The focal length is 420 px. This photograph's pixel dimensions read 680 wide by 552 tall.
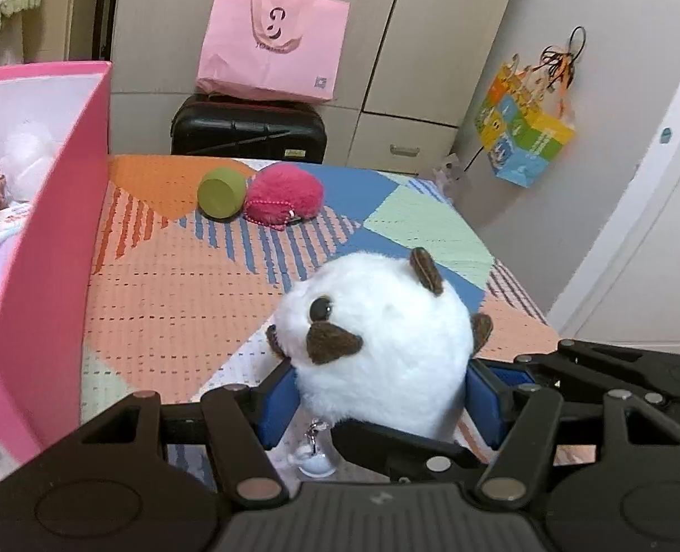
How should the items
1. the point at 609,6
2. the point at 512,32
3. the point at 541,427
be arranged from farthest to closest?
the point at 512,32
the point at 609,6
the point at 541,427

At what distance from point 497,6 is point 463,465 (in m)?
1.27

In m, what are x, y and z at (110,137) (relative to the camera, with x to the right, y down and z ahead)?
(-0.620, -0.362, 0.949)

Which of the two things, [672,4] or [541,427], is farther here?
[672,4]

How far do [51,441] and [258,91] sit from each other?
875 mm

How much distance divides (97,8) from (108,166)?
541 millimetres

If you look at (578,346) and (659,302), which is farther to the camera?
(659,302)

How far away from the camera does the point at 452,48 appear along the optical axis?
3.420 ft

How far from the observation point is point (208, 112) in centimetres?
83.5

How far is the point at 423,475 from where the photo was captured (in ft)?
0.34

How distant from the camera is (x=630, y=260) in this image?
2.587 ft

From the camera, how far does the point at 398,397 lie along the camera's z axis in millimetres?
132

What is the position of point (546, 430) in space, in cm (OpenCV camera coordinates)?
(4.2, 3.3, 7.5)

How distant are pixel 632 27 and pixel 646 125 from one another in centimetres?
23.9

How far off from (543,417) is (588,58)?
0.99 meters

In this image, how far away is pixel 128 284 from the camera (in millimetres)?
253

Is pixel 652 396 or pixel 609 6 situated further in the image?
pixel 609 6

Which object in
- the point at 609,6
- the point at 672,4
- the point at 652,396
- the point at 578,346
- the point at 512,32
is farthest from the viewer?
the point at 512,32

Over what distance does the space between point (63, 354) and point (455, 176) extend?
125.6 cm

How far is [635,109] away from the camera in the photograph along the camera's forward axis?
630 millimetres

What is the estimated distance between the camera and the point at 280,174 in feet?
1.09

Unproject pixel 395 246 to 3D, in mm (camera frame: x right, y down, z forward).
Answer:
(47, -26, 359)

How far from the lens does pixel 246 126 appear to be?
0.84 m
